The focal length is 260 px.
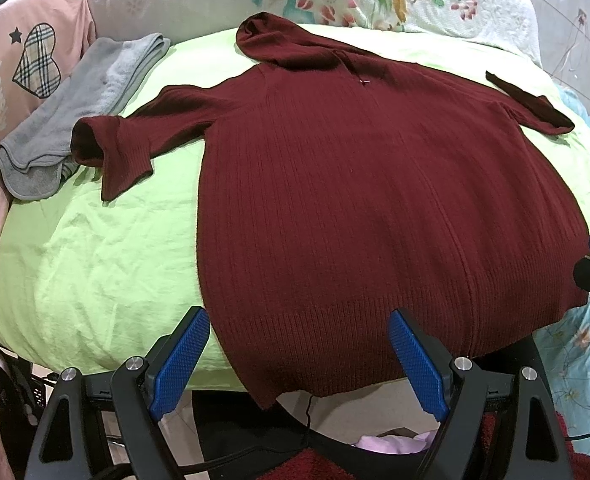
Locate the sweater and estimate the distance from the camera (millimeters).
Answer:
[367,209], 184 millimeters

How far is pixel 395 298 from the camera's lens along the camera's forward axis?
15.1cm

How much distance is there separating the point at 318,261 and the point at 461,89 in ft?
1.273

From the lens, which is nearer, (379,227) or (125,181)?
(379,227)

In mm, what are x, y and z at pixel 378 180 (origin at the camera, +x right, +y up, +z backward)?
(68, 49, -202)

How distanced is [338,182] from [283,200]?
0.153ft

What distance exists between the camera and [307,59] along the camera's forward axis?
359 millimetres

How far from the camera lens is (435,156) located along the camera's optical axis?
22.1cm

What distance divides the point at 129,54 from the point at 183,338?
64.9cm

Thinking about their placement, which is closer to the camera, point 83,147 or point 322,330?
point 322,330

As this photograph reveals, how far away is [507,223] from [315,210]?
165 mm

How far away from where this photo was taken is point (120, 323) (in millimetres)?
150

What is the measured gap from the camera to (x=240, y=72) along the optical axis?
379mm

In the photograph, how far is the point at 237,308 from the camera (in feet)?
0.490

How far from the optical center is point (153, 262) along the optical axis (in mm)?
172

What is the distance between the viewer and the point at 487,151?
0.217 metres

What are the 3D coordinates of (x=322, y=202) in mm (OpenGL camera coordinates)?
(20, 28, -192)

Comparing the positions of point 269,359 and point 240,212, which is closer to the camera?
point 269,359
